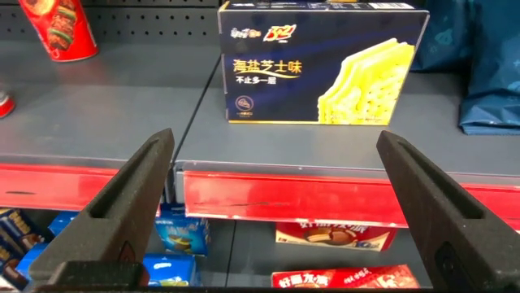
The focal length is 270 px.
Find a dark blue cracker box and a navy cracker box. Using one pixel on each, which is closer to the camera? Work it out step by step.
Dark blue cracker box: at (183, 231), depth: about 54.1 cm
Navy cracker box: at (318, 55), depth: about 22.8 cm
Comparison: 22.8 < 54.1
Closer to the camera: navy cracker box
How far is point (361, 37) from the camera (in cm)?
21.8
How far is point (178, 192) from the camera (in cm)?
23.6
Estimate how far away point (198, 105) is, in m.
0.308
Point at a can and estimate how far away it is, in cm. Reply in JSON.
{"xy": [57, 16], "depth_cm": 35.8}
